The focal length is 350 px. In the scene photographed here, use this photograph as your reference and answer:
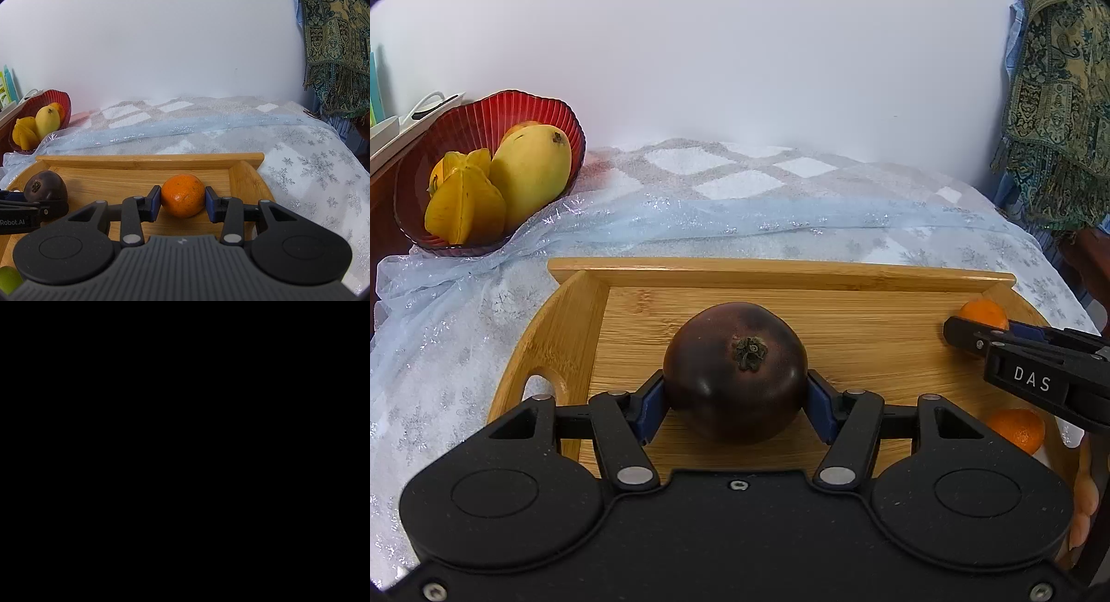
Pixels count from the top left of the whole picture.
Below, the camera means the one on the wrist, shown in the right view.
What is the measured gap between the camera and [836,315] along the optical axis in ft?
0.721

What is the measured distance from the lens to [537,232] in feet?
0.790

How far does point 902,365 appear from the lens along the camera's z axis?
19.7 cm

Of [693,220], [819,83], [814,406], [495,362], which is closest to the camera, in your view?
[814,406]

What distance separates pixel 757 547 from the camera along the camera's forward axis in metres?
0.043

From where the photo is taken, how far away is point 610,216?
10.24 inches

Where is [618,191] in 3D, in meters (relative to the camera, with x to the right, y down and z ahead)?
(-0.125, -0.104, 0.332)

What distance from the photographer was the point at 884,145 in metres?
0.523

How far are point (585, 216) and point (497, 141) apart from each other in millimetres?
207

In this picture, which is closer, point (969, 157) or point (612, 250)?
point (612, 250)

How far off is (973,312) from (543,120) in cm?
44.4

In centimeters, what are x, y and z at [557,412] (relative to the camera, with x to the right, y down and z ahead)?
(-5.6, 3.7, 9.1)

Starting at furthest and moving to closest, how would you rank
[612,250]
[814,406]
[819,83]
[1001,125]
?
1. [1001,125]
2. [819,83]
3. [612,250]
4. [814,406]

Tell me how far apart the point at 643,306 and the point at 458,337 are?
0.483 ft

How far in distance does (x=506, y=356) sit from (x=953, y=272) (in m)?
0.334

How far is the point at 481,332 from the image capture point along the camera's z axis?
0.193m

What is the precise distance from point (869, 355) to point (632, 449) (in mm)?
168

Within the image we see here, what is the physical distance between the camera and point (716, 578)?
0.037 metres

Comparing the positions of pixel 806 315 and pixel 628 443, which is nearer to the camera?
pixel 628 443

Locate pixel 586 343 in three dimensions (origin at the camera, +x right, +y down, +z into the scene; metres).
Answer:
(-0.088, 0.029, 0.184)

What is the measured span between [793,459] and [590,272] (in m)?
0.163

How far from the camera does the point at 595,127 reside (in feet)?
1.485

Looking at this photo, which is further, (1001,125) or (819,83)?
(1001,125)
